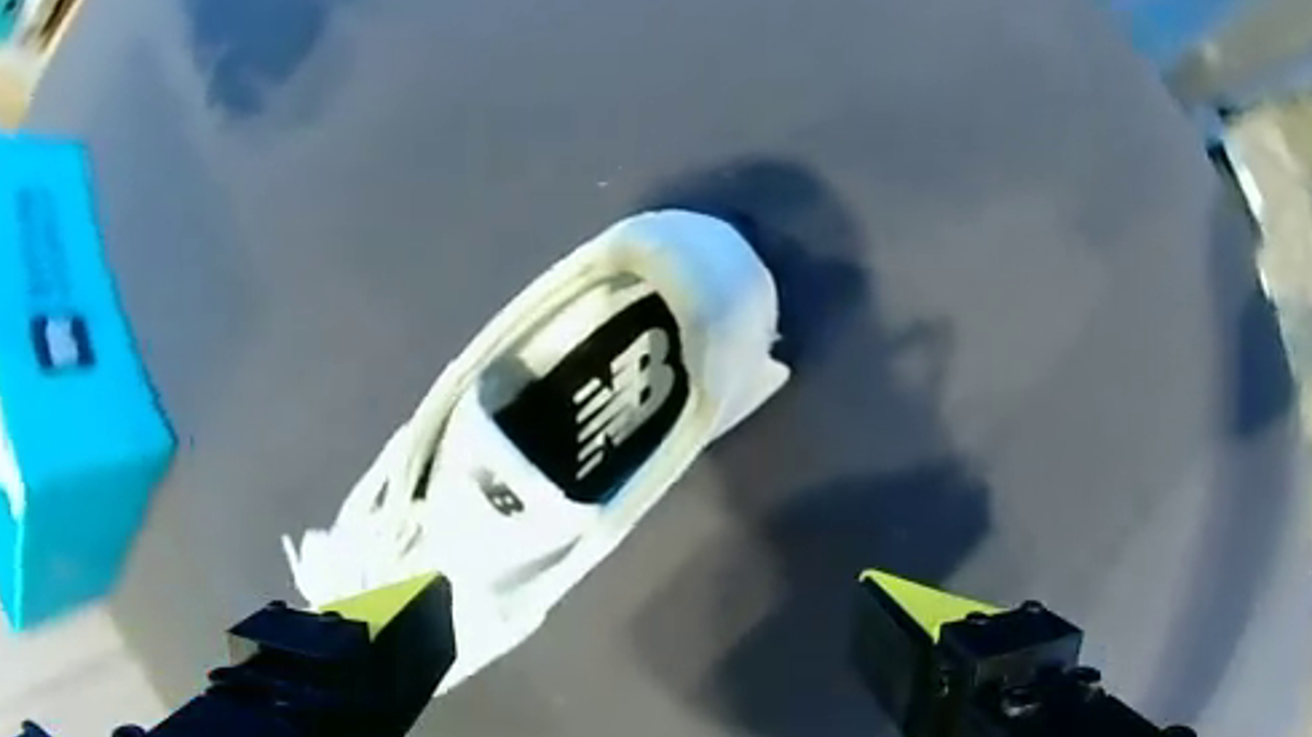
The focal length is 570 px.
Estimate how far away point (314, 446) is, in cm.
27.7
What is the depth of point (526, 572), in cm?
16.8
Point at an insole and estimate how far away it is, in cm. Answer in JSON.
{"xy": [593, 419], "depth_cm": 20.5}
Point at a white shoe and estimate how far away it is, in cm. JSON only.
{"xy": [627, 355], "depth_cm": 20.3}
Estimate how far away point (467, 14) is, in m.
0.247
